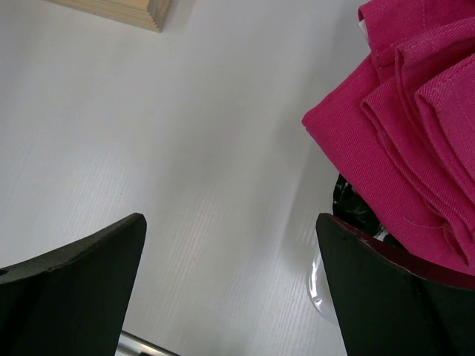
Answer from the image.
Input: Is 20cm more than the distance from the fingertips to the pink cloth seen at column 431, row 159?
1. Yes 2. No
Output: 1
